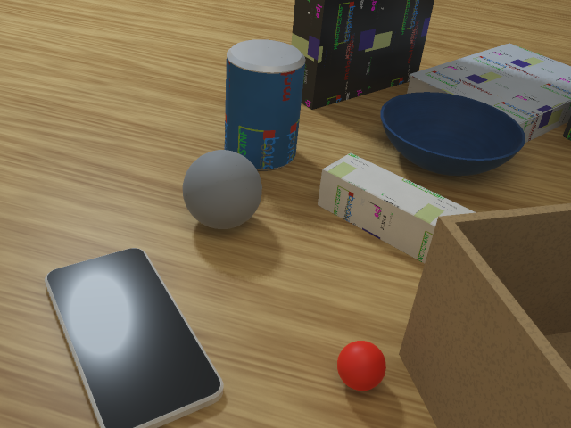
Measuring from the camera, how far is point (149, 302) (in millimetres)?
426

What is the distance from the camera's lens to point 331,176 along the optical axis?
1.728 ft

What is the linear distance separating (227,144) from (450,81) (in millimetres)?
308

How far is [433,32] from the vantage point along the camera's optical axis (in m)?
0.98

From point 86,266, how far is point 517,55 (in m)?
0.66

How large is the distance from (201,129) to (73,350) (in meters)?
0.33

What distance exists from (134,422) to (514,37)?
89.7 cm

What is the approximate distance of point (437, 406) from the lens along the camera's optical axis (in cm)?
36.7

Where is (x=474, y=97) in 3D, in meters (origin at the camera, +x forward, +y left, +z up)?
(0.698, -0.221, 0.136)

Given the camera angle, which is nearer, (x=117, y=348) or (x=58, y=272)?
(x=117, y=348)

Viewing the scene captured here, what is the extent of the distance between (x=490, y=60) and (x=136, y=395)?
0.65 m

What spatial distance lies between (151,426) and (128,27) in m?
0.69

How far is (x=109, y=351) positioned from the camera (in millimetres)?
387

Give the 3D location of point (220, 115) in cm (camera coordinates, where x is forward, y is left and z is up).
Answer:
(68.3, 7.4, 11.3)

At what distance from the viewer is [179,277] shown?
1.512ft

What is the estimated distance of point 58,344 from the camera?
399mm

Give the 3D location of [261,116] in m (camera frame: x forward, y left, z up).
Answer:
(0.554, 0.022, 0.091)

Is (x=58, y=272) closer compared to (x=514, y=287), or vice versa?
(x=514, y=287)

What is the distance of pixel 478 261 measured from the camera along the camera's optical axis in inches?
12.38

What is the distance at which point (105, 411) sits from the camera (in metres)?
0.35
